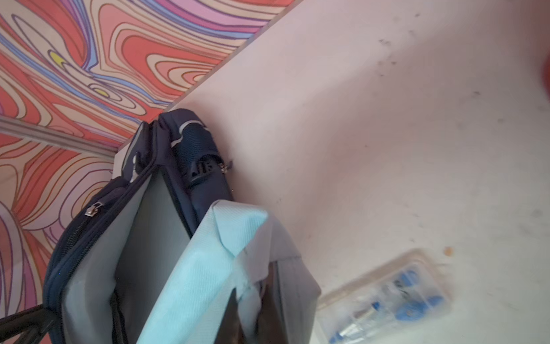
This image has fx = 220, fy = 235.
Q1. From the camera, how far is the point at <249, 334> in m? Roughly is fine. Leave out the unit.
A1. 0.07

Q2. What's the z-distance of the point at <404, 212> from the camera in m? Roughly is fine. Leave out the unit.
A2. 0.25

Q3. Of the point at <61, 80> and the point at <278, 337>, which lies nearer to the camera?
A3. point at <278, 337>

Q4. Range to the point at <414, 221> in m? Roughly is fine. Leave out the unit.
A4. 0.24

